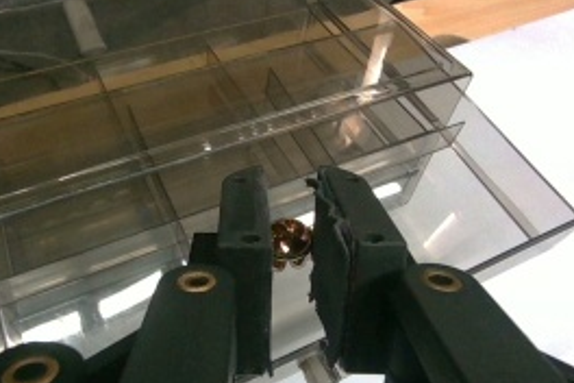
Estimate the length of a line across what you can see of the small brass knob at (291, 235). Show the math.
True span ≈ 1.1 cm
Endpoints: (291, 218), (291, 262)
Span in pixels = 262 − 218 = 44 px
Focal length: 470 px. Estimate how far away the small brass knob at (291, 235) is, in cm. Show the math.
Depth = focal length × true span / span in pixels = 470 × 1.1 / 44 = 11.8 cm
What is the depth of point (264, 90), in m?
0.241
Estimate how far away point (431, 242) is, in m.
0.285
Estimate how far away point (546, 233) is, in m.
0.176
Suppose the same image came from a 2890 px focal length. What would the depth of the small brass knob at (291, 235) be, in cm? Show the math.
Depth = focal length × true span / span in pixels = 2890 × 1.1 / 44 = 72.3 cm
